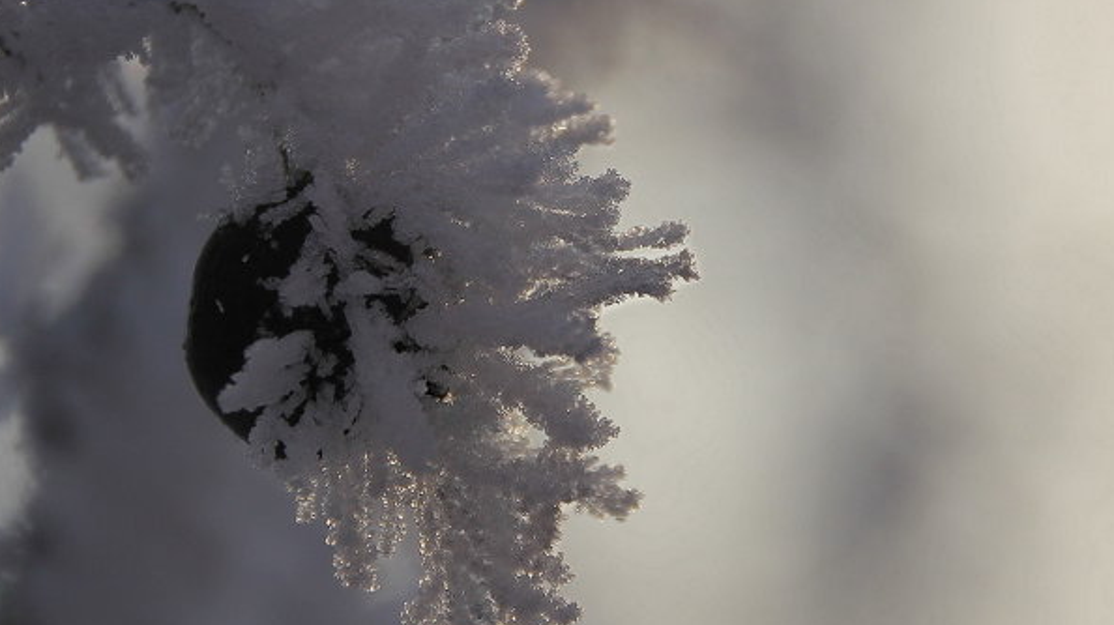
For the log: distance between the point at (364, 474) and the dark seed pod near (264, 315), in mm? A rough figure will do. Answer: ~9mm
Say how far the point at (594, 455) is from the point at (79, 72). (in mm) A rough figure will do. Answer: ~32mm
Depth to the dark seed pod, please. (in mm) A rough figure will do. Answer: ~95mm
